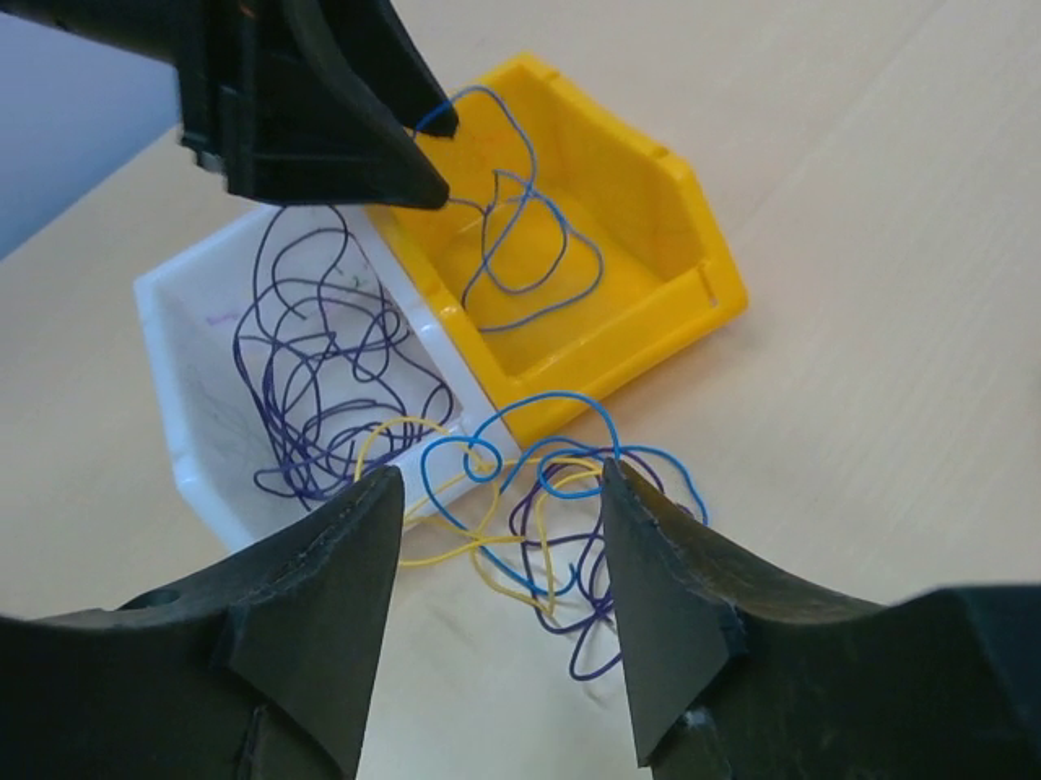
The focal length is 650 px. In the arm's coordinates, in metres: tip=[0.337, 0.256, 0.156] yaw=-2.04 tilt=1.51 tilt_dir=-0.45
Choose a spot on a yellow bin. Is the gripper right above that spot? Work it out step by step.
Yellow bin: pixel (627, 194)
Going straight down, the gripper lands at: (597, 636)
Error right in the picture: about 0.038 m
Error up in the picture: about 0.188 m
Picture right, in the arm's axes = (cos(yaw), sin(yaw)) = (cos(-2.04), sin(-2.04)) = (-0.452, -0.892)
Picture up, in the arm's axes = (-sin(yaw), cos(yaw)) = (0.892, -0.452)
Move = error right * picture right + error up * picture up = 0.038 * (-0.452, -0.892) + 0.188 * (0.892, -0.452) = (0.151, -0.119) m
Goal = tip + move = (0.337, 0.256) + (0.151, -0.119) = (0.488, 0.137) m
Length of the move = sqrt(0.151^2 + (-0.119)^2) = 0.192 m
Lined up (within 0.02 m)? 0.192 >= 0.02, so no
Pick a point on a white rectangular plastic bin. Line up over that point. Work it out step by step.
White rectangular plastic bin: pixel (192, 299)
Going straight down, the gripper lands at: (597, 636)
Error right in the picture: about -0.186 m
Error up in the picture: about 0.162 m
Picture right, in the arm's axes = (cos(yaw), sin(yaw)) = (cos(-2.04), sin(-2.04)) = (-0.452, -0.892)
Picture up, in the arm's axes = (-sin(yaw), cos(yaw)) = (0.892, -0.452)
Move = error right * picture right + error up * picture up = -0.186 * (-0.452, -0.892) + 0.162 * (0.892, -0.452) = (0.229, 0.093) m
Goal = tip + move = (0.337, 0.256) + (0.229, 0.093) = (0.566, 0.349) m
Length of the move = sqrt(0.229^2 + 0.093^2) = 0.247 m
Lined up before moving (within 0.02 m)? 0.247 >= 0.02, so no
